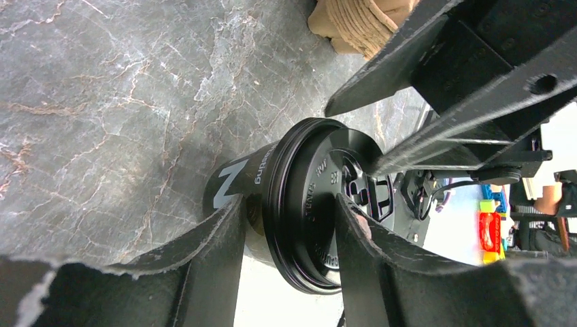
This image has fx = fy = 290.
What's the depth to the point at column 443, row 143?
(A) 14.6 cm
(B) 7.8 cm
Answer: A
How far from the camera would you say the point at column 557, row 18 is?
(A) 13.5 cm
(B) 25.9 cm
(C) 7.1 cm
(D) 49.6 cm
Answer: A
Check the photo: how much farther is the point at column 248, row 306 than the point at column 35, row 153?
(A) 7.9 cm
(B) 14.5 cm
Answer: A
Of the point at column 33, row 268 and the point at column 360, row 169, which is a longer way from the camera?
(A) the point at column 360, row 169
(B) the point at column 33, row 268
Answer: A
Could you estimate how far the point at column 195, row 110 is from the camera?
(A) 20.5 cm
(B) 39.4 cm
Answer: A
